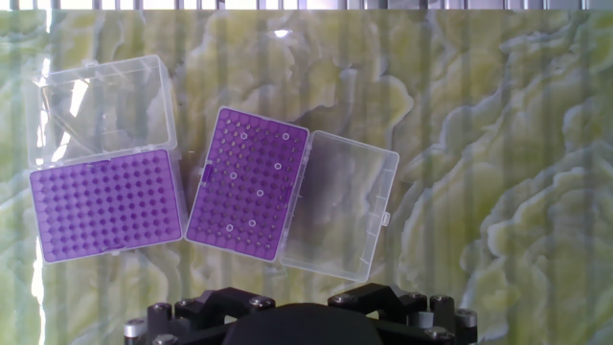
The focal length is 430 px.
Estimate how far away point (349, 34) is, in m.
0.425
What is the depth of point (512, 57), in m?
0.429
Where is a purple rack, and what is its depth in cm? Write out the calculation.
Position in the image: (256, 151)
Edges: (229, 250), (265, 118)
Size in the image = √((265 − 229)² + (250 − 118)²) = 137 px
Real size ≈ 11.9 cm
Distance from the camera = focal length × real size / size in the image = 430 × 11.9 / 137 = 37.4 cm
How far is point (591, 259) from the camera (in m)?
0.430
